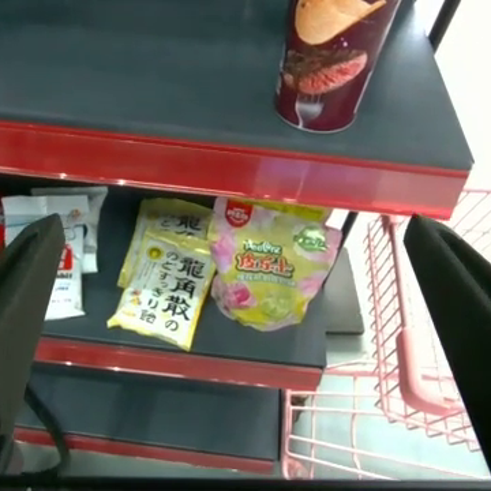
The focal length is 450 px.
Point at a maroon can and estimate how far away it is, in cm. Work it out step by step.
Pixel: (337, 27)
Edges: (283, 54), (371, 68)
Size in the image = sqrt((371 - 283)^2 + (68 - 54)^2) = 89 px
Actual size ≈ 5.9 cm
Distance from the camera = focal length * actual size / size in the image = 450 * 5.9 / 89 = 29.8 cm
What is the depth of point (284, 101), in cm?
33.0
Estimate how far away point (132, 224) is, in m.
0.790
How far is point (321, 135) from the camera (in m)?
0.330
